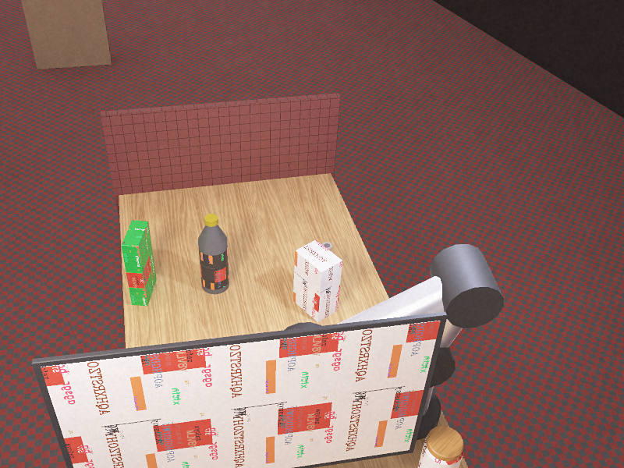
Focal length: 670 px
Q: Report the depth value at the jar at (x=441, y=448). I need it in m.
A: 1.15 m or so.
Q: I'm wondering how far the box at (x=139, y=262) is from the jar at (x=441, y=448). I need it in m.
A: Roughly 0.73 m in a straight line.
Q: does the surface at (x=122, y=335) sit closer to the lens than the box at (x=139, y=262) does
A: no
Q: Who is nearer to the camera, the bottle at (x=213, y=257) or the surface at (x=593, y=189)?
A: That would be the bottle at (x=213, y=257).
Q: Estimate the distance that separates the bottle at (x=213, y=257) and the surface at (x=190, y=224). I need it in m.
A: Somewhere around 0.30 m.
